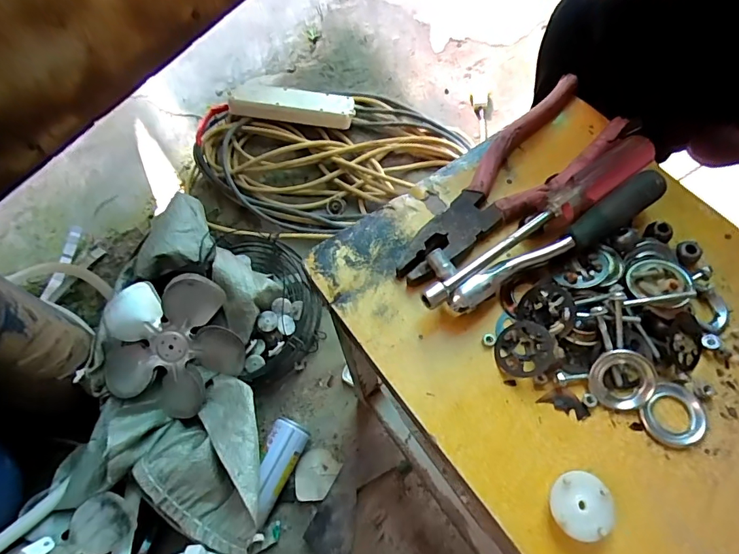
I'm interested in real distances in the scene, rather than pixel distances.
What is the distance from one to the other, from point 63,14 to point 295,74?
1.396 feet

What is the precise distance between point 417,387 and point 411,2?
1.029 metres

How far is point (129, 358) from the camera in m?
0.605

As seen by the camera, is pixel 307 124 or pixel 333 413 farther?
pixel 307 124

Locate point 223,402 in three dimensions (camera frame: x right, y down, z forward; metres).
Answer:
(-0.192, 0.166, 0.602)

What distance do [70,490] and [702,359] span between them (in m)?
0.660

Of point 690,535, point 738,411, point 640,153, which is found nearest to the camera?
point 690,535

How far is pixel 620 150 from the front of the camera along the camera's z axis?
28.1 centimetres

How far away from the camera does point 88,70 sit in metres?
0.667

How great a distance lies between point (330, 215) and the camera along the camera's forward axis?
0.795 meters

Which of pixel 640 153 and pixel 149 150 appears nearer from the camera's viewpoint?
pixel 640 153

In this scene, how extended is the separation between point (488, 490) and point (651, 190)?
19.4cm

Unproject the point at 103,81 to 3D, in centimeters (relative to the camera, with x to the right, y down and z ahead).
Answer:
(-40.3, -29.7, 69.0)

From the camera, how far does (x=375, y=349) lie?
0.863ft

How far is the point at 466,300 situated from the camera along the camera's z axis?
254mm

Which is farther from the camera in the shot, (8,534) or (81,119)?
(81,119)

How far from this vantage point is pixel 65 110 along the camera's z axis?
67.2cm

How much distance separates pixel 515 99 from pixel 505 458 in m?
0.835

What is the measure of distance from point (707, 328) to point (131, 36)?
31.60 inches

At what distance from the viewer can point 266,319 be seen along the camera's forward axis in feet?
2.179

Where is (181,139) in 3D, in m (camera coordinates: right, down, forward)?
(-0.378, -0.277, 0.915)

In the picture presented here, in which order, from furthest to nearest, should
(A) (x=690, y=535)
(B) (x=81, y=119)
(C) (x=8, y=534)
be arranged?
(B) (x=81, y=119), (C) (x=8, y=534), (A) (x=690, y=535)

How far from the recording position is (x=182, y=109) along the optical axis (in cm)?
93.8
